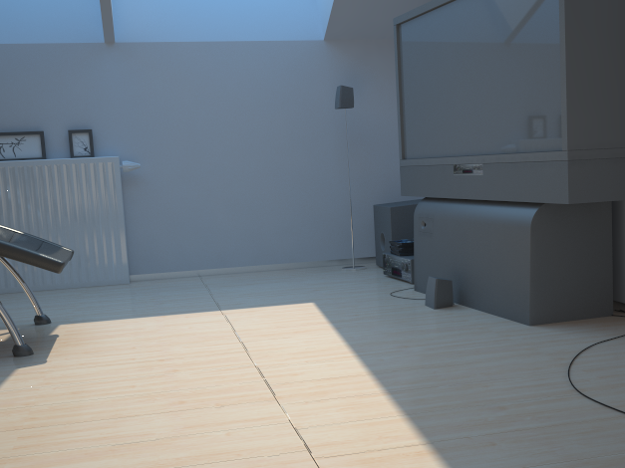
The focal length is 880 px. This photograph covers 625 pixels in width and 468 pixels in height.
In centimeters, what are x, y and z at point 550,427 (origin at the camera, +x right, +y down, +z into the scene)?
(60, 49, 216)

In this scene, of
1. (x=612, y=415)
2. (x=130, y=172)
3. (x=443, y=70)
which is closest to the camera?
(x=612, y=415)

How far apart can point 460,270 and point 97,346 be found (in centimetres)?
165

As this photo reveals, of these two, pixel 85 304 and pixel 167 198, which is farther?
pixel 167 198

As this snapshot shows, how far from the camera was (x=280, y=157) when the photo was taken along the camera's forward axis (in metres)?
5.92

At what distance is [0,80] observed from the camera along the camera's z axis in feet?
18.3

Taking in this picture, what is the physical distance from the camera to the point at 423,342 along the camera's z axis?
3.31 m

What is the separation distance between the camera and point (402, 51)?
473 centimetres

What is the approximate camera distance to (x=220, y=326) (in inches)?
155

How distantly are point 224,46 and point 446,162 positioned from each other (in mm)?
2139

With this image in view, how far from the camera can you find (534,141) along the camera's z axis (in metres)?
3.47

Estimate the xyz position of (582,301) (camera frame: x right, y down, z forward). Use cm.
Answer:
(111, 27, 355)

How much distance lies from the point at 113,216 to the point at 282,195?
43.1 inches

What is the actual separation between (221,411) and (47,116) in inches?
142

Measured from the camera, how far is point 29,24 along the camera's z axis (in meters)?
5.65

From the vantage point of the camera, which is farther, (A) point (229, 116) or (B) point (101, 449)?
(A) point (229, 116)

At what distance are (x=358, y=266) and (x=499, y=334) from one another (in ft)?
8.23

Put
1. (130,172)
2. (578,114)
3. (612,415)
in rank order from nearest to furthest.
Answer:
(612,415) < (578,114) < (130,172)

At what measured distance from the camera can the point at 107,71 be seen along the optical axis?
18.6ft

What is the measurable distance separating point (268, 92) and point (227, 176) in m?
0.62

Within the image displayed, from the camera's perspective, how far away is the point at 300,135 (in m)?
5.93

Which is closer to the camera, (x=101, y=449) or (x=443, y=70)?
(x=101, y=449)

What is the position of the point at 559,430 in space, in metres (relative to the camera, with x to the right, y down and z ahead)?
(0.61, 0.49, 2.13)
